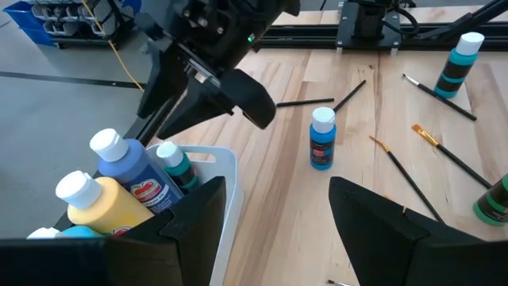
Where does the white cap at pixel (108, 144) sit laterally compared with the fingertips?
1: left by 0.15 meters
2: right by 0.15 meters
Answer: 1
Given the gripper's current pointing direction, how far ahead of the fingertips is the white cap at pixel (108, 144)?
1: 0.28 meters
2: 0.13 meters
Answer: 2
